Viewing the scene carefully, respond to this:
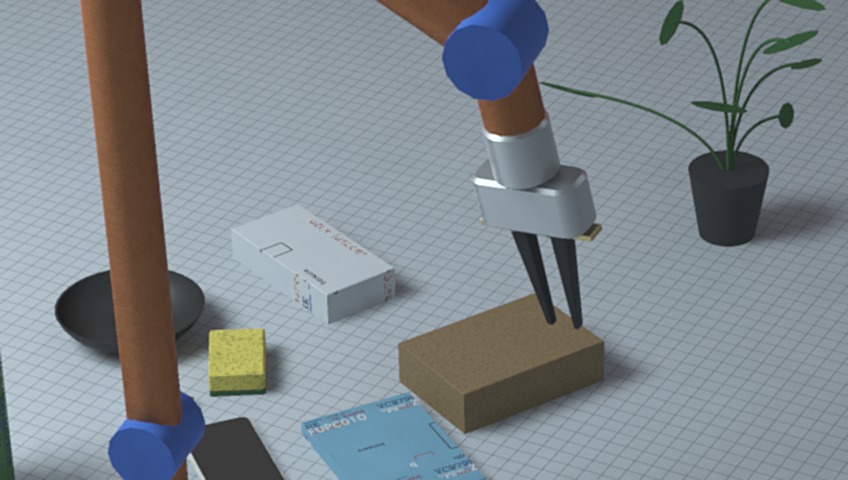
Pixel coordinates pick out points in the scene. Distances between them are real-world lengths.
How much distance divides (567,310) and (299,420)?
34.2 centimetres

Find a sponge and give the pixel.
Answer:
(237, 362)

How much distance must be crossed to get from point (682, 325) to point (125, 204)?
809mm

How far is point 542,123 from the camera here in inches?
90.30

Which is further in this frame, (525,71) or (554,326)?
(554,326)

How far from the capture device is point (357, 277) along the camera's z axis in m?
3.109

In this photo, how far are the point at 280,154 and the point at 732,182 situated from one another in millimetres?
564

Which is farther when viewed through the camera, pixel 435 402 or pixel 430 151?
pixel 430 151

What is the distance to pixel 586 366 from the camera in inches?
116.82

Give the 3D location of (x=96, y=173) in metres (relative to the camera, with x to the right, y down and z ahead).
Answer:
(-0.380, -0.077, 3.404)

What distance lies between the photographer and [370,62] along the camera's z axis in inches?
143.17

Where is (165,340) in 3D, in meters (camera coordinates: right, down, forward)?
(-0.225, 0.087, 2.550)

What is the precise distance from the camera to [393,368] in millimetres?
3020

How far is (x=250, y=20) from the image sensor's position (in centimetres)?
375.0

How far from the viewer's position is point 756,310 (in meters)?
3.102

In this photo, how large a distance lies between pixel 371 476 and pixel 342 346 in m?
0.263

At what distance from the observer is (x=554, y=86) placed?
3239 mm

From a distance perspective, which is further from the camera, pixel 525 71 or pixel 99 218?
pixel 99 218
